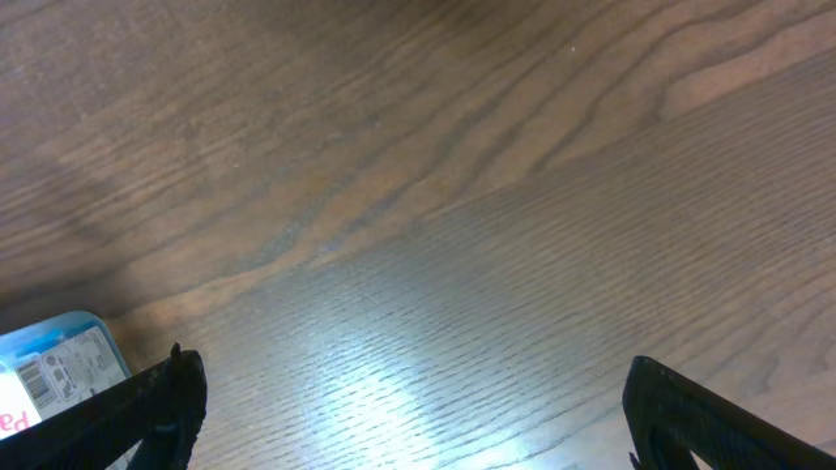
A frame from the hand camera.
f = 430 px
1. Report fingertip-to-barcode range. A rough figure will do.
about 221 mm
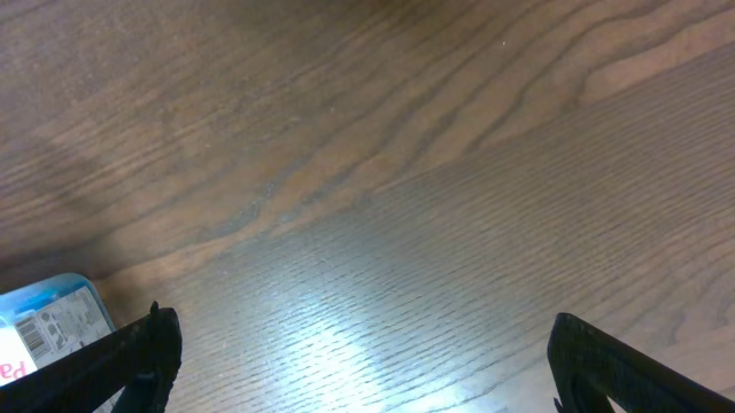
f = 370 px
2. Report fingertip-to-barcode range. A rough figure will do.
about 222 mm
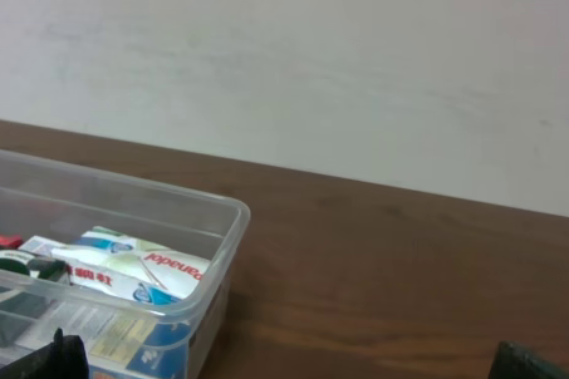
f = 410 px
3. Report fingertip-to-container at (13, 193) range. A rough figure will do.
about 350 mm
